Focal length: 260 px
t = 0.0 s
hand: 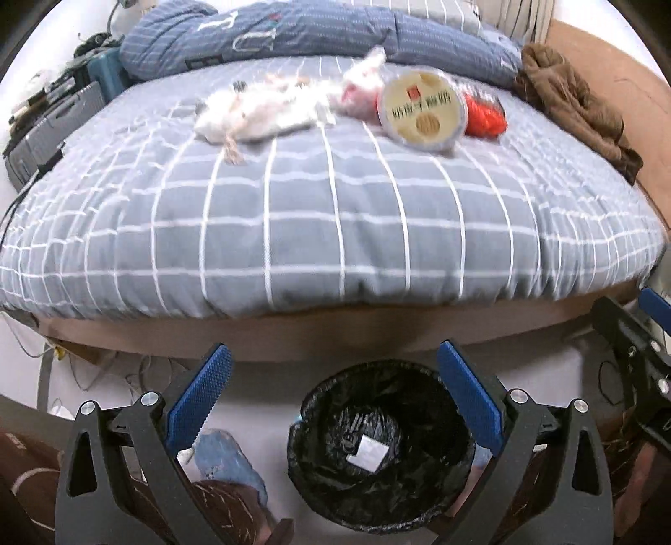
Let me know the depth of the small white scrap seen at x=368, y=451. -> about 463 millimetres
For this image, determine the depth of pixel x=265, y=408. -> about 549 millimetres
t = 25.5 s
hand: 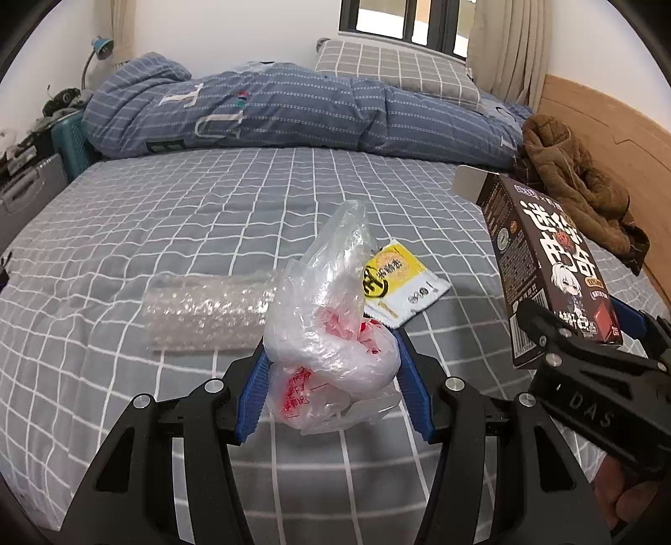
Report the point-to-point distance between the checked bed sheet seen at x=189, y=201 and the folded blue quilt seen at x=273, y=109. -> about 367 millimetres
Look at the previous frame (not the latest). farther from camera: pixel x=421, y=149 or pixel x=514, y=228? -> pixel x=421, y=149
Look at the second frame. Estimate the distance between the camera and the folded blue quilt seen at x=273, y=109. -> about 565 millimetres
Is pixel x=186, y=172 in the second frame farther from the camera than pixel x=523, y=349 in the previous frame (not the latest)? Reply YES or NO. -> NO
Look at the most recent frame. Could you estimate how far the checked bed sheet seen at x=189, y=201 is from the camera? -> about 388 millimetres
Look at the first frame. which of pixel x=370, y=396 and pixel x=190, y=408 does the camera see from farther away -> pixel x=370, y=396
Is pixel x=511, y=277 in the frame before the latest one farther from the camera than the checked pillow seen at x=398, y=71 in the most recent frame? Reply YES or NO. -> NO
